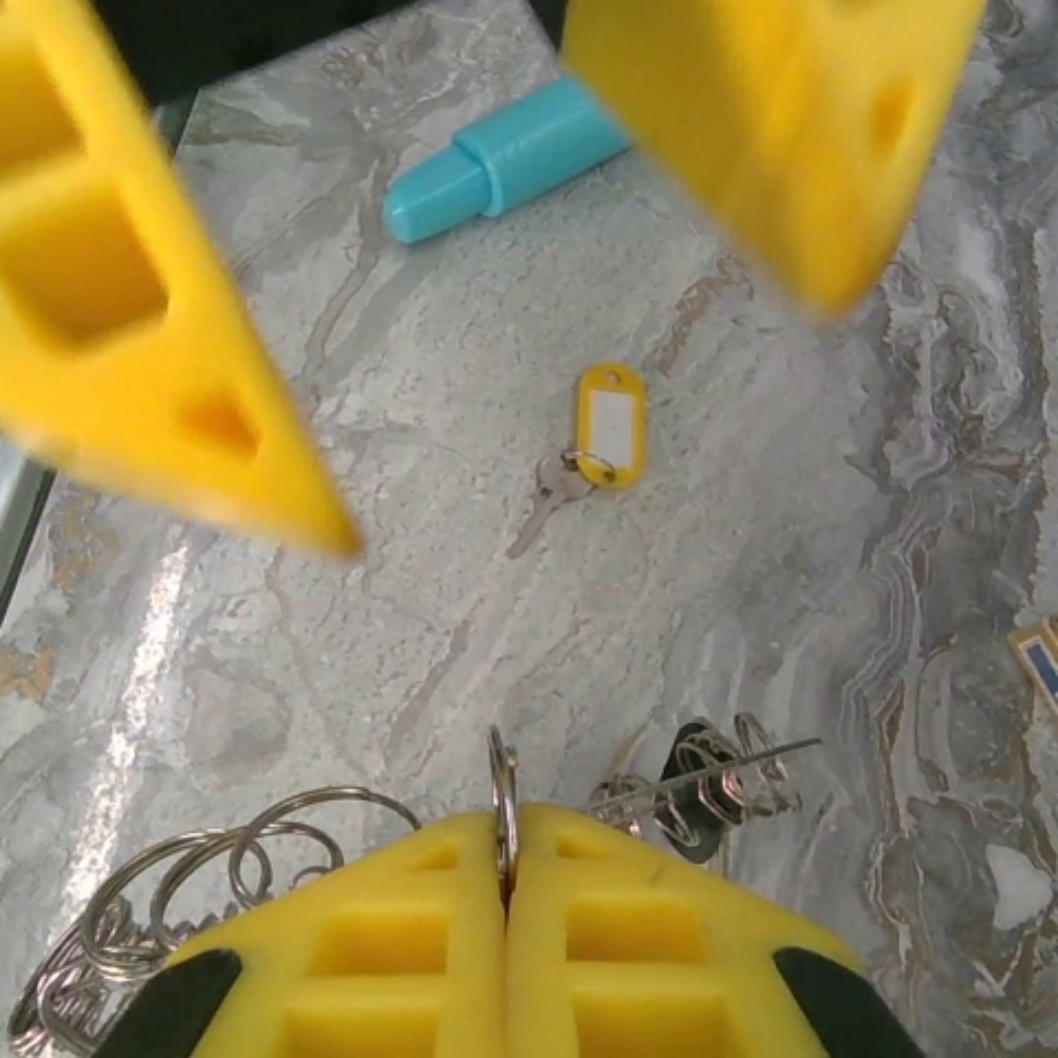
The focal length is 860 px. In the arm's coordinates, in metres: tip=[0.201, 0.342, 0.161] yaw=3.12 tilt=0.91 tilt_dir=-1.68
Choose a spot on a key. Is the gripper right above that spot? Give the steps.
Key: at (560, 479)
Where the gripper would land: (447, 915)
Gap right in the picture ~ 0.035 m
Gap up in the picture ~ 0.128 m
Picture right, in the arm's axes = (cos(yaw), sin(yaw)) = (cos(3.12), sin(3.12)) = (-1.000, 0.022)
Picture up, in the arm's axes = (-sin(yaw), cos(yaw)) = (-0.022, -1.000)
Move = gap right * picture right + gap up * picture up = 0.035 * (-1.000, 0.022) + 0.128 * (-0.022, -1.000) = (-0.038, -0.127) m
Target = tip + move = (0.201, 0.342) + (-0.038, -0.127) = (0.163, 0.215) m
Length of the move = sqrt((-0.038)**2 + (-0.127)**2) = 0.133 m
Lined up (within 0.02 m)? 0.133 >= 0.02, so no
